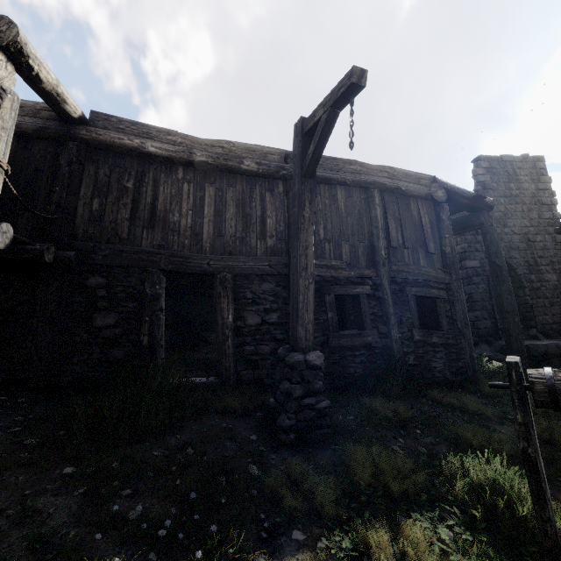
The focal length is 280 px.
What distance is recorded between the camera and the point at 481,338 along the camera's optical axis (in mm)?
13047

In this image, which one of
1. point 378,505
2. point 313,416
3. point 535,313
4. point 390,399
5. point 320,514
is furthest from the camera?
point 535,313

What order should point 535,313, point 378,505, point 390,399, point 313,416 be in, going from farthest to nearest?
1. point 535,313
2. point 390,399
3. point 313,416
4. point 378,505

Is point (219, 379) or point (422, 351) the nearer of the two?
point (219, 379)

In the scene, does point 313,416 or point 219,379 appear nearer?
point 313,416

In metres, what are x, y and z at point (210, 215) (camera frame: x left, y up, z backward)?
(1.58, 1.48, -6.34)

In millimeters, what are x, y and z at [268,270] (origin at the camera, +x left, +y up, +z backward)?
(271, 231, -6426)

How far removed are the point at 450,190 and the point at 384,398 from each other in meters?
6.49

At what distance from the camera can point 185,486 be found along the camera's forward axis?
2.68 m

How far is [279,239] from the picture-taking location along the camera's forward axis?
22.0 feet

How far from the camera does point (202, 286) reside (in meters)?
11.1

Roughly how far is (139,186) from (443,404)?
803 cm

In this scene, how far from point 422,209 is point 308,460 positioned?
7.41 metres

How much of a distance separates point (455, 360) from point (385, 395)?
2879 millimetres

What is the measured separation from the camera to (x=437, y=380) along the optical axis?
731cm

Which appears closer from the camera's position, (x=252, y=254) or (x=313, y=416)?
(x=313, y=416)

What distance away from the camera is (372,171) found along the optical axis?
311 inches

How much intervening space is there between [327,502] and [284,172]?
6.49 m

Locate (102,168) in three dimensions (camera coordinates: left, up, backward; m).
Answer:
(3.65, 2.30, -5.77)

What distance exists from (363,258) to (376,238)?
0.65 m

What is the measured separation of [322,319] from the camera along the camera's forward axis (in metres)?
6.66

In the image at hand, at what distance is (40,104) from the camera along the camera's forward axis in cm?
565

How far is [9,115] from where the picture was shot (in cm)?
358
